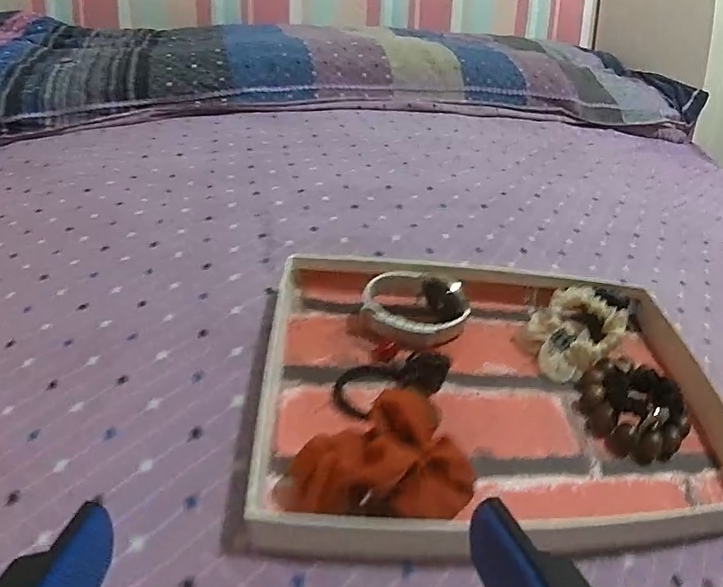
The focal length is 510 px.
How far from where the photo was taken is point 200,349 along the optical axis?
350mm

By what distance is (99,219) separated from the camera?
0.520 m

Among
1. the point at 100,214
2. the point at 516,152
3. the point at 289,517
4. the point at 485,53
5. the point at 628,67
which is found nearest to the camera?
the point at 289,517

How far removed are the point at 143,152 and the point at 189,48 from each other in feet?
1.230

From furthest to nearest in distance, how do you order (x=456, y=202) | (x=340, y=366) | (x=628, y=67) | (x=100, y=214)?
(x=628, y=67)
(x=456, y=202)
(x=100, y=214)
(x=340, y=366)

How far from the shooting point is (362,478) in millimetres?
205

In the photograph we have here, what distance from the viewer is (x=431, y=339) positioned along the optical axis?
0.365 meters

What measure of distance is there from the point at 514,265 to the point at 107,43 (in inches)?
44.36

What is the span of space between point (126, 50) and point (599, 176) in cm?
97.7

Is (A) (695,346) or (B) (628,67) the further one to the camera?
(B) (628,67)

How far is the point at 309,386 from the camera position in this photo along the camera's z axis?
1.074ft

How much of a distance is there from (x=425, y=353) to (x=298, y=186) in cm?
34.7

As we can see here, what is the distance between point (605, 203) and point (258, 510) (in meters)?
0.676

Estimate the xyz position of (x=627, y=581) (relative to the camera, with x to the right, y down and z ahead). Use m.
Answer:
(0.155, 0.150, 0.220)

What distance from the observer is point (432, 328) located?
1.179 ft

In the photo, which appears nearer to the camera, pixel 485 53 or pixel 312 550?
pixel 312 550

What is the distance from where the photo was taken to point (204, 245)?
0.482m

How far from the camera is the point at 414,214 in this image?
1.840 feet

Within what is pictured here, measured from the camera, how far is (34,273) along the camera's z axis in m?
0.420

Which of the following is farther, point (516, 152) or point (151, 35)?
point (151, 35)

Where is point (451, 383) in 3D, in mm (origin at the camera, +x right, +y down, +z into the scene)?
(63, 60, 342)

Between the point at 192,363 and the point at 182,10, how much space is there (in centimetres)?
144.5

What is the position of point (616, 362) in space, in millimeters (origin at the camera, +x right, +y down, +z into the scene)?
(197, 46, 351)
